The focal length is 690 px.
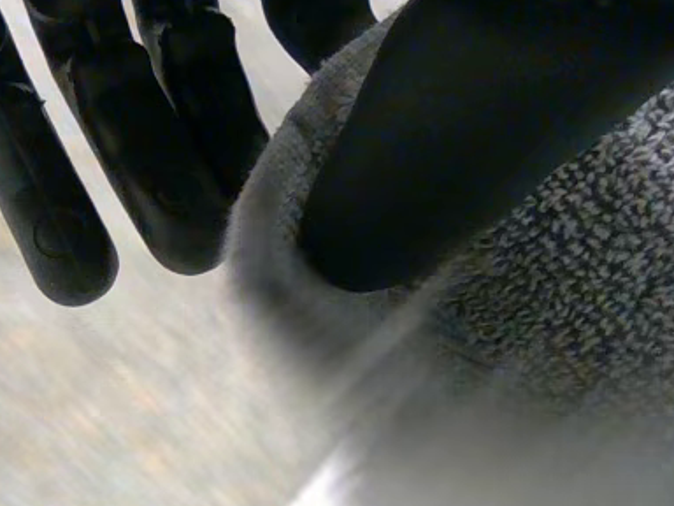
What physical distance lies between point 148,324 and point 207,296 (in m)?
0.067

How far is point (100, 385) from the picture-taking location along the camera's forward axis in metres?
0.664

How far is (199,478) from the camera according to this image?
689mm

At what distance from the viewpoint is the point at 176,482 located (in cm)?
68.1

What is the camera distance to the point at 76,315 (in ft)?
2.168

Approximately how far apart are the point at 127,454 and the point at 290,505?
18.0cm

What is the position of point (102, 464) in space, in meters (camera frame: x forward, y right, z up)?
(0.659, -0.233, -0.211)

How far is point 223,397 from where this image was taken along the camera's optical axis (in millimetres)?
703

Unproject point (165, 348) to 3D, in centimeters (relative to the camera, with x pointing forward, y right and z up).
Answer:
(68.7, -17.5, -9.8)

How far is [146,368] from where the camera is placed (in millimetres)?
680

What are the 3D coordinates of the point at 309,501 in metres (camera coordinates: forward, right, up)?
(0.701, -0.029, -0.257)

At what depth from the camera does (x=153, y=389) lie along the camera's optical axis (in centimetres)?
68.0

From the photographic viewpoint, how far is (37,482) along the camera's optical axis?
637 millimetres

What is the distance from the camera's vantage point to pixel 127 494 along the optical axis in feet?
2.180
